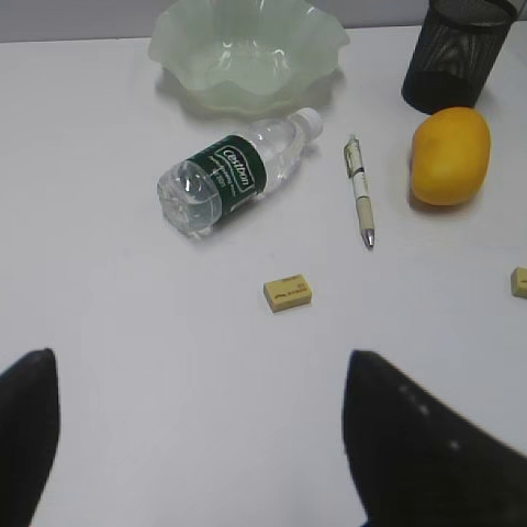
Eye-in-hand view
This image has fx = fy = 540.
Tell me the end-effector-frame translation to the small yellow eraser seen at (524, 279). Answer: right 25.5 cm, down 10.0 cm, forward 28.4 cm
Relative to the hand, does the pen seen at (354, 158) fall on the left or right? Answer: right
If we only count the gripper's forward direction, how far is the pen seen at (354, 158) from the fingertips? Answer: 41.3 cm
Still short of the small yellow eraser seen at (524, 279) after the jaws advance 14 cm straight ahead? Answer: yep
